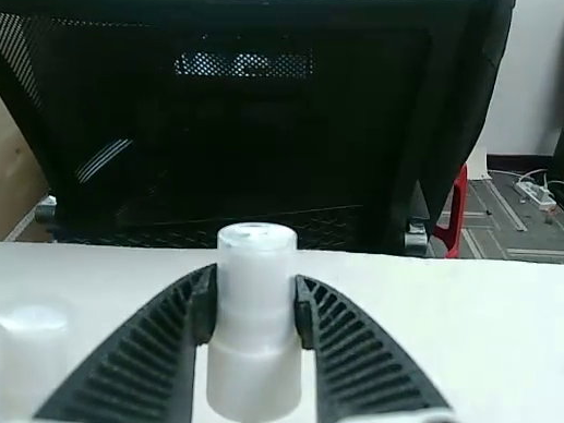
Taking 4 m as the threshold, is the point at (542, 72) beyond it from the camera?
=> no
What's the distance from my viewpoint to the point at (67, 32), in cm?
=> Roughly 41.6 cm from the viewpoint.
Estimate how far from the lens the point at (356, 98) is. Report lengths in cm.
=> Roughly 43.3 cm.
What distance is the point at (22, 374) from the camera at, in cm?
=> It's about 28.5 cm away.
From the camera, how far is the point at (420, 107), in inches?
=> 17.1 in from the camera.
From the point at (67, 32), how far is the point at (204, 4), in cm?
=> Looks like 13.5 cm.
